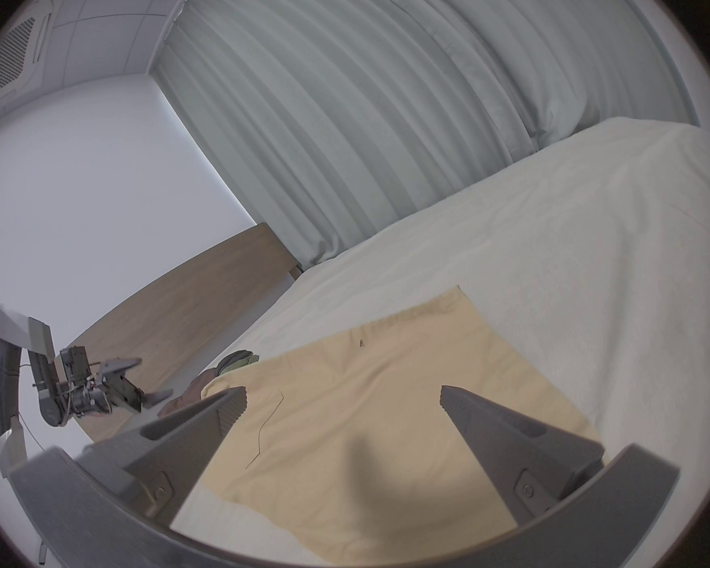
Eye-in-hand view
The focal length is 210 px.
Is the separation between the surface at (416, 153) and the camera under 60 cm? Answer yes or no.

no

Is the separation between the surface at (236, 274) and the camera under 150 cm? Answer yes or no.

yes

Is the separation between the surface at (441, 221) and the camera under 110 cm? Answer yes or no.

yes

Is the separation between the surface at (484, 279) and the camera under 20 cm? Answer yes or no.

no

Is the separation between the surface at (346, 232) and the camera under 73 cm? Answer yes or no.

no

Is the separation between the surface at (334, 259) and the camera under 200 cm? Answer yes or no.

yes

